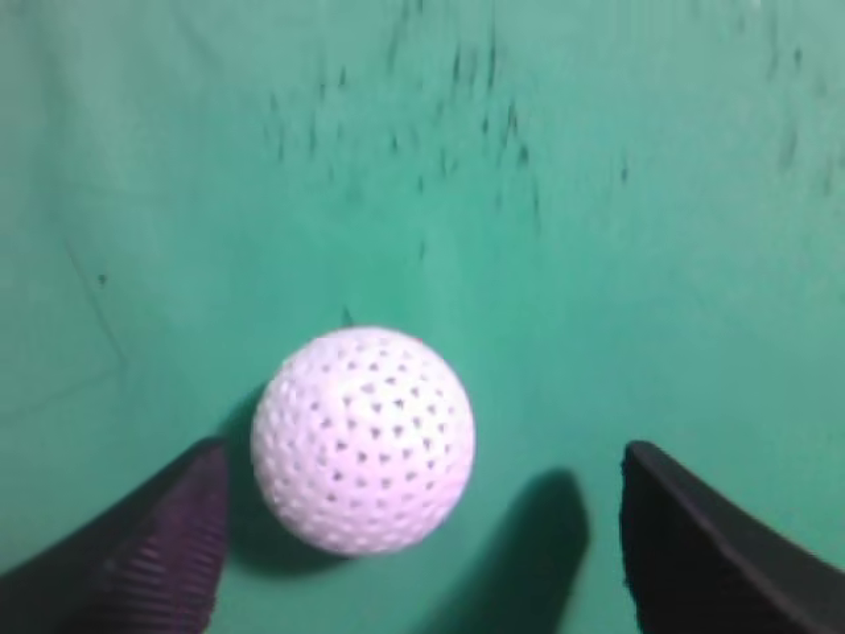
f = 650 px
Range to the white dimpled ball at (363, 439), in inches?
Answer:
4.2
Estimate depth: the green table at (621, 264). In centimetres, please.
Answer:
13.8
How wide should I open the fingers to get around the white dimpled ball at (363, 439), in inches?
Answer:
1.6
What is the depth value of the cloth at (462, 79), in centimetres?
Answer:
13.8
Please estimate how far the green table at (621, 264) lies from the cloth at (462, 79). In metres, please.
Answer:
0.052
